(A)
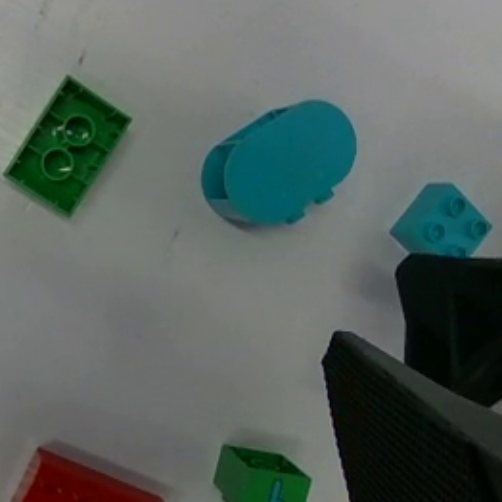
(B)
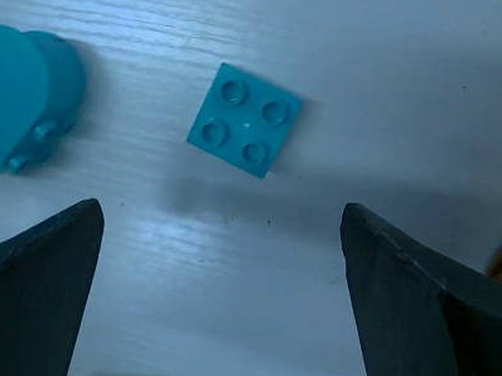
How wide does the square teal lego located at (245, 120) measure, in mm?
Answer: 32
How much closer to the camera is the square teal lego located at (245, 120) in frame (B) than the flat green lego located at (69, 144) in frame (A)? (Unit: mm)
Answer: 124
